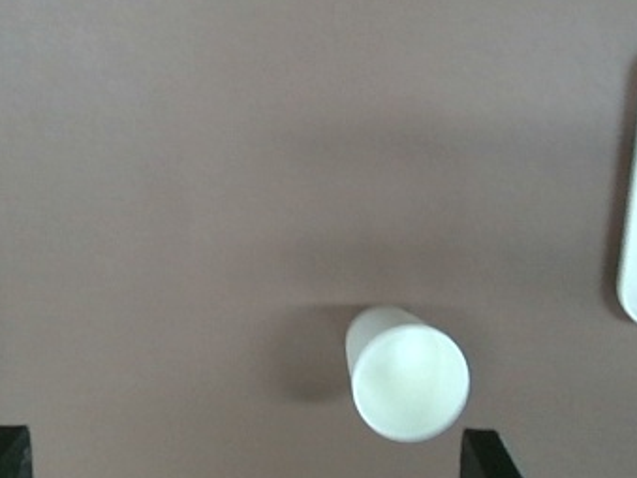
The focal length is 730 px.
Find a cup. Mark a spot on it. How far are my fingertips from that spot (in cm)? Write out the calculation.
Where the fingertips would meet: pixel (245, 468), depth ≈ 16.4 cm
Cup: pixel (408, 371), depth ≈ 47.4 cm
Forward = object depth - fingertip depth = 47.4 - 16.4 = 31.0 cm
Right of the fingertips ≈ 8.7 cm
Down from the fingertips ≈ 5.4 cm
Total distance = √(forward² + right² + down²) = √(31.0² + 8.7² + 5.4²) = 32.6 cm
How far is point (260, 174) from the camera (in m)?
0.528
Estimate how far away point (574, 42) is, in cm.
53.7
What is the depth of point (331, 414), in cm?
55.8
